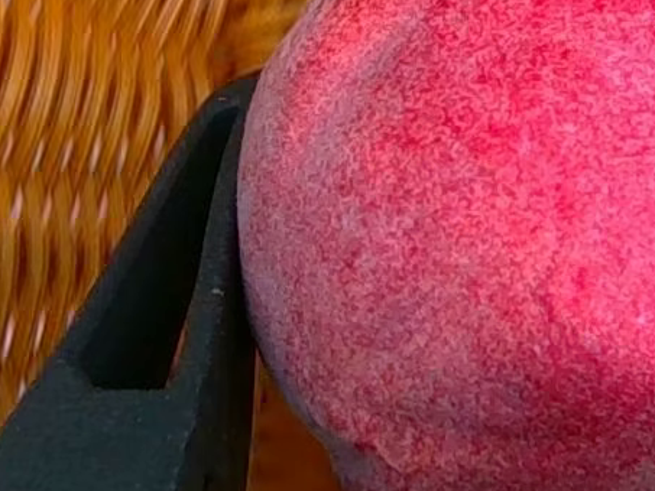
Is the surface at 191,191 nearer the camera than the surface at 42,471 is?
No

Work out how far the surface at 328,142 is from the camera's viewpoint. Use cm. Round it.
About 9 cm

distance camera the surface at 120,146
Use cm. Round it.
About 14 cm

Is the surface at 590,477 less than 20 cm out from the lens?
Yes

